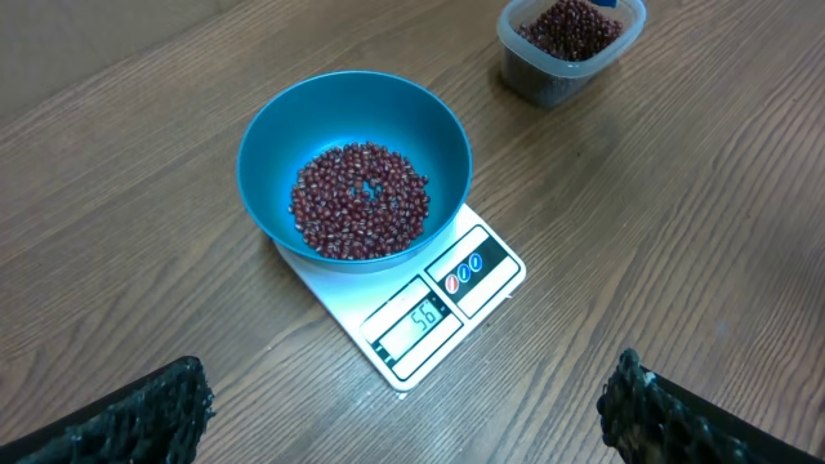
Please say if the blue bowl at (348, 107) is on the left or right of the tool.
left
If the gripper moves 43 cm in the direction it points, is it still short of the white scale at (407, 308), or not? Reply YES or NO.
NO
What's the image-vertical offset of the blue bowl from the gripper's line in the wrist camera? Roughly is fine.
up 1 cm
Along the gripper's pointing direction, how far is the fingertip plane from the blue bowl? Roughly is fine.
30 cm
